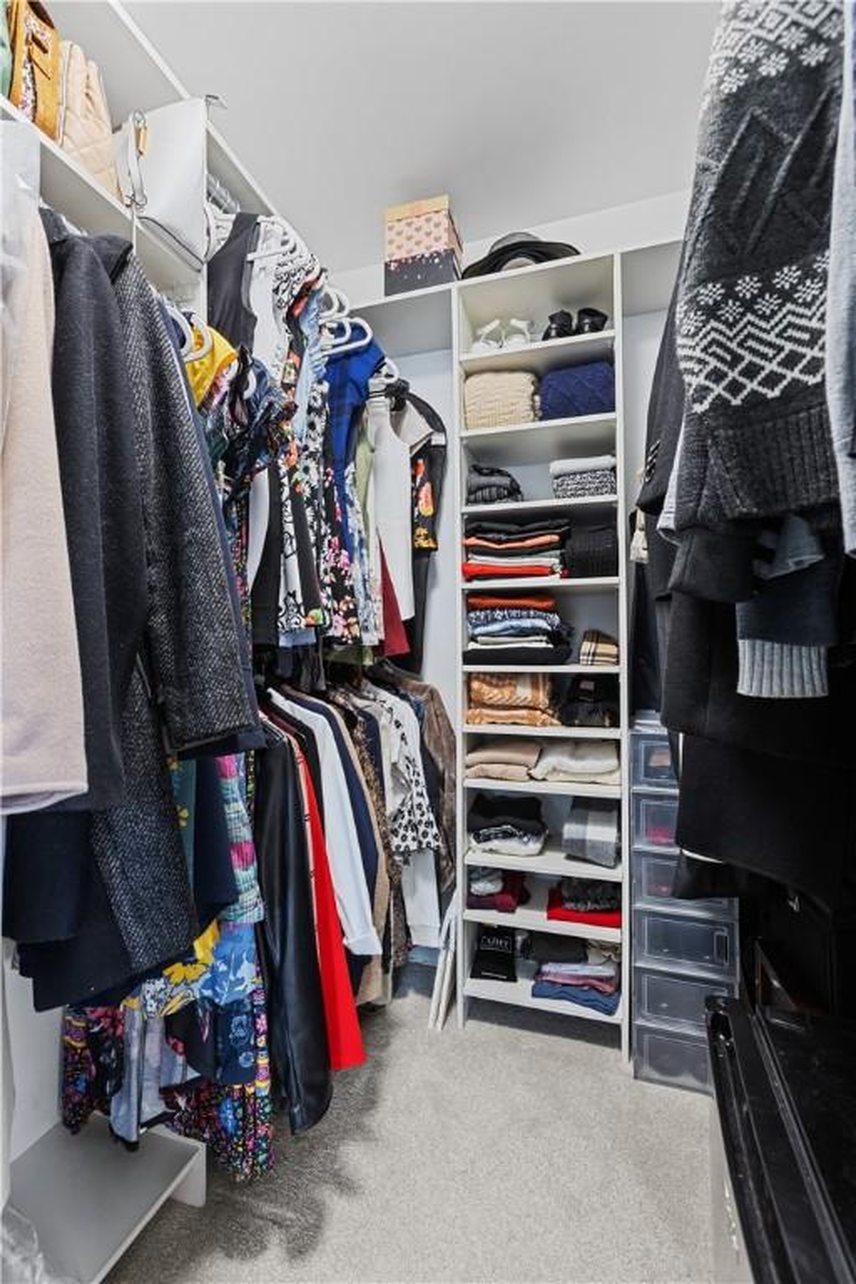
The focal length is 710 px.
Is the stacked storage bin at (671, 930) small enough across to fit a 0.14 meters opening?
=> Nope.
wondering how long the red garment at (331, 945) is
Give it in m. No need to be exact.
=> 0.7 meters.
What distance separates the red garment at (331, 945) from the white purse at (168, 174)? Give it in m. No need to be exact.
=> 1.8 meters.
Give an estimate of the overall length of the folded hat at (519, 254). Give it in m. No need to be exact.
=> 0.4 meters.
